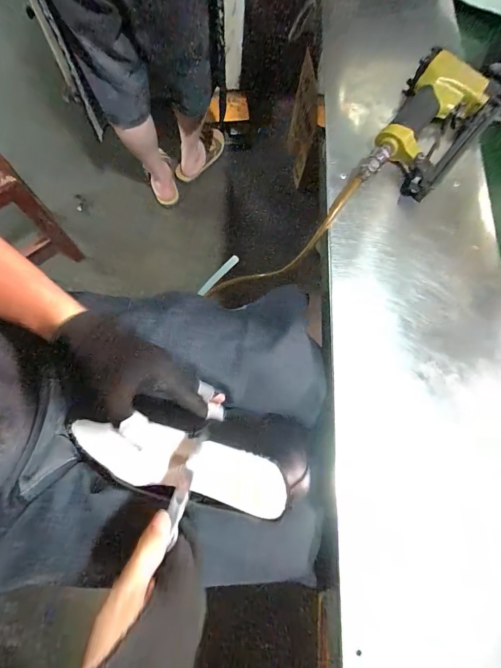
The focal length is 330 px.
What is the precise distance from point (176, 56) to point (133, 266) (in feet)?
2.62

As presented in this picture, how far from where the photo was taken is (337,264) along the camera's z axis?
42.0 cm

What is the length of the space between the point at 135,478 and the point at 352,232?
396 millimetres

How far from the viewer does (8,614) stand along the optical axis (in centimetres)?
92.7

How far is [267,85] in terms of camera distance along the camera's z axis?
3.883 ft

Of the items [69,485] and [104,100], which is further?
[104,100]

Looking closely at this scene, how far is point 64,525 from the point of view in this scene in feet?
1.11

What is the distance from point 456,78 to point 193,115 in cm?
81.6

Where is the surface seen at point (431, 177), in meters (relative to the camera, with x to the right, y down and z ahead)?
(0.234, -0.205, 0.433)

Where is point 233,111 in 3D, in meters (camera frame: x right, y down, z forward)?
(-0.065, -0.835, 1.201)

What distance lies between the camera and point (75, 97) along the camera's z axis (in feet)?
3.79

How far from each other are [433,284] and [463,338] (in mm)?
75

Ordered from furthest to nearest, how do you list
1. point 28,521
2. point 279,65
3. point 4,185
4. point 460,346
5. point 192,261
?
point 192,261 → point 279,65 → point 4,185 → point 460,346 → point 28,521

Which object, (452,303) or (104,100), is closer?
(452,303)

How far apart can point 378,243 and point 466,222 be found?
0.414ft

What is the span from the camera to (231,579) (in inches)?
13.90

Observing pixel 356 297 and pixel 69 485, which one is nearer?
pixel 69 485

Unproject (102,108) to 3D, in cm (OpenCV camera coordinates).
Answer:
(-38.4, -58.3, 81.0)

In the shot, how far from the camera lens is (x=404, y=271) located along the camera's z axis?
0.42 meters

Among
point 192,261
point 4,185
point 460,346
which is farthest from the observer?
point 192,261

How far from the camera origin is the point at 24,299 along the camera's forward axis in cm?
30.1

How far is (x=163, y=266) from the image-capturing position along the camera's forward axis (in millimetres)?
1395

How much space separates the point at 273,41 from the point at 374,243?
0.96 meters
